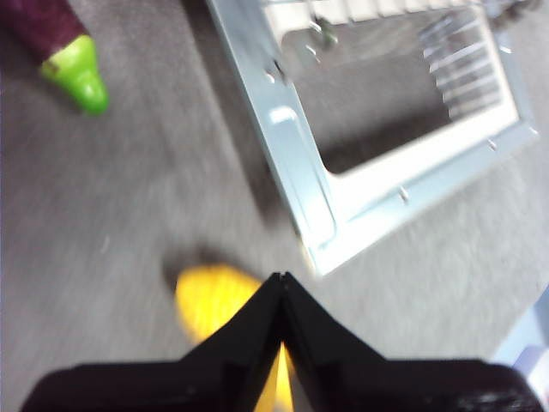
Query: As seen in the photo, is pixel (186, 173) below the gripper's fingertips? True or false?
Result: false
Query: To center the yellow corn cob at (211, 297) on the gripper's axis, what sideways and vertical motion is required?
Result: left: 3.5 cm, down: 3.6 cm
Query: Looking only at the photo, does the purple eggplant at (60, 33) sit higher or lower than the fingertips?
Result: higher
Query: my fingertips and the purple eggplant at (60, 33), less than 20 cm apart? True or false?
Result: true
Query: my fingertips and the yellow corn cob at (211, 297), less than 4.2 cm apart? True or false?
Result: false
